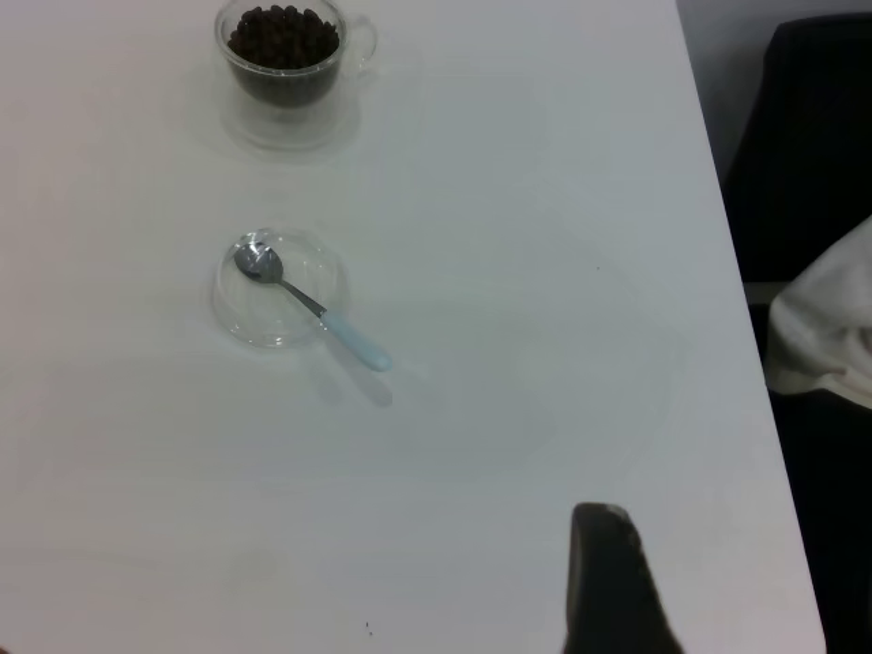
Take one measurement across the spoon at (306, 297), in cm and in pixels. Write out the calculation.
True size: about 12.5 cm
Edge pixels: (240, 248), (392, 361)
Size in pixels = sqrt((392 - 240)^2 + (361 - 248)^2) = 189 px
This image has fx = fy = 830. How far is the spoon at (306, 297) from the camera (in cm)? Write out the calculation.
Distance = focal length * true size / size in pixels = 830 * 12.5 / 189 = 54.9 cm
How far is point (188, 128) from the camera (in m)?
0.596
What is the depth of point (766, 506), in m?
0.494
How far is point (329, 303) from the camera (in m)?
0.534
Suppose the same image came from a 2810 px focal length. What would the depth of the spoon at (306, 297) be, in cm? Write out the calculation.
Distance = focal length * true size / size in pixels = 2810 * 12.5 / 189 = 185.8 cm
